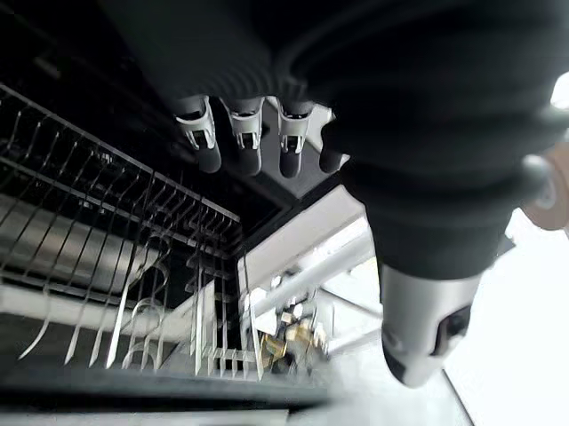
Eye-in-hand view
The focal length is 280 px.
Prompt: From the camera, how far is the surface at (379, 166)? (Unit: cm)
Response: 6.1 centimeters

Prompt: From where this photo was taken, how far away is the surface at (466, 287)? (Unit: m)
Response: 0.071 meters

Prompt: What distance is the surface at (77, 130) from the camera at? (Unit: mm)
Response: 376 millimeters

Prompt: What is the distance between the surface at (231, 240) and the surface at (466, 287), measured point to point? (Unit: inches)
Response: 19.1 inches

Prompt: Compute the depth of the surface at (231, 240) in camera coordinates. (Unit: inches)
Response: 20.9 inches

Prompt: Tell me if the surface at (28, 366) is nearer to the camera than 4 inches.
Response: no

